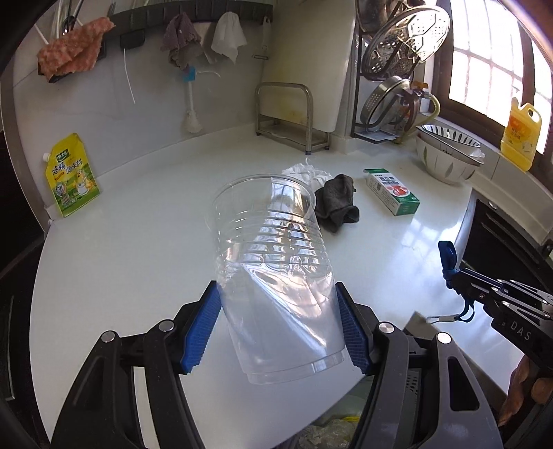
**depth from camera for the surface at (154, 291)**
It's roughly 20.7 cm from the lens.

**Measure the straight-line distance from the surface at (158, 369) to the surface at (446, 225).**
Around 42.5 cm, point to point.

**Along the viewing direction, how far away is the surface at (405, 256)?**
Roughly 24.4 cm.

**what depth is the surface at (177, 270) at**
Somewhere near 23.1 cm.

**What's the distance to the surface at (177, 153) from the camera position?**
Depth: 48.4 cm.

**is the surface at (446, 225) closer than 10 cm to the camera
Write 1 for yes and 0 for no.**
0

